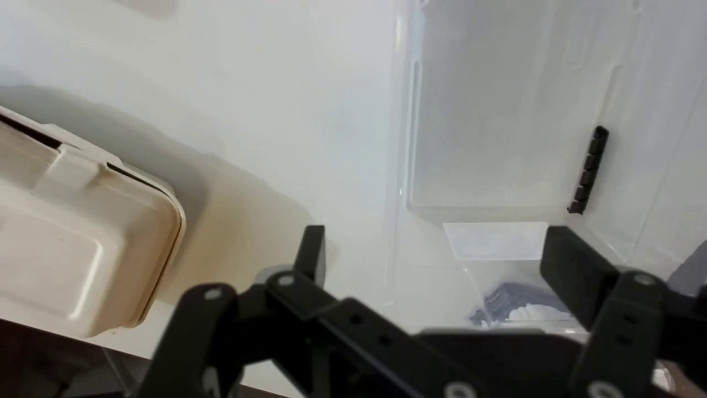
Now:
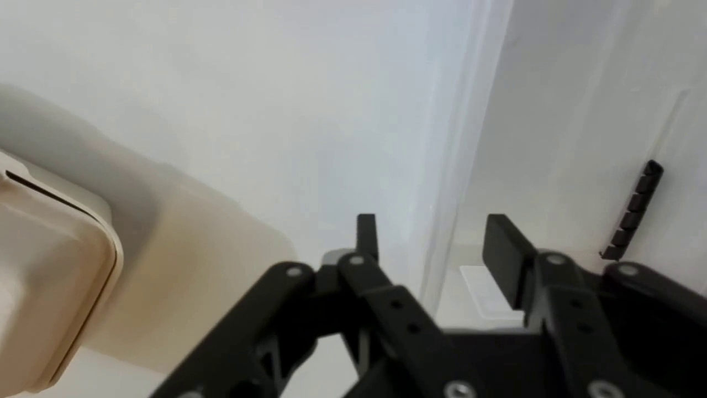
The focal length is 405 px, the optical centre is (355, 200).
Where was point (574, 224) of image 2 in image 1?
[539, 184]
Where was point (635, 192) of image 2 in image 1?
[588, 154]
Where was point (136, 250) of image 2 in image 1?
[194, 217]
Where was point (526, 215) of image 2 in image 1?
[496, 179]
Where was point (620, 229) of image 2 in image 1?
[580, 186]
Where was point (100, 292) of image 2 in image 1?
[171, 248]
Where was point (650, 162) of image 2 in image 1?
[598, 128]
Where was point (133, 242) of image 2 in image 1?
[191, 212]
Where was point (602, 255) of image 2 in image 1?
[569, 210]
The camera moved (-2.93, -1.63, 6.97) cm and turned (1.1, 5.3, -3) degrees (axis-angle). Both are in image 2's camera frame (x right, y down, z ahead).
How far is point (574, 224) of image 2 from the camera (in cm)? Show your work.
In image 1: (539, 184)
Lens distortion: small
Corrected for the turn = (539, 184) rotated by (-1.1, -5.3, 3) degrees = (496, 201)
Shift in x = 496 − 574 = -78 px
Pixels from centre = 496 − 355 = 141 px
Depth = (focal length × move right − pixels from centre × move ahead) / shift = (405 × (-2.93) − 141 × 6.97) / (-78) = (-1186.65 − 982.77) / (-78) = -2169.42 / (-78) = 27.8 cm
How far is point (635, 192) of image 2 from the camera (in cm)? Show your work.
In image 1: (588, 154)
Lens distortion: small
Corrected for the turn = (588, 154) rotated by (-1.1, -5.3, 3) degrees = (542, 175)
Shift in x = 542 − 635 = -93 px
Pixels from centre = 542 − 355 = 187 px
Depth = (focal length × move right − pixels from centre × move ahead) / shift = (405 × (-2.93) − 187 × 6.97) / (-93) = (-1186.65 − 1303.39) / (-93) = -2490.04 / (-93) = 26.8 cm
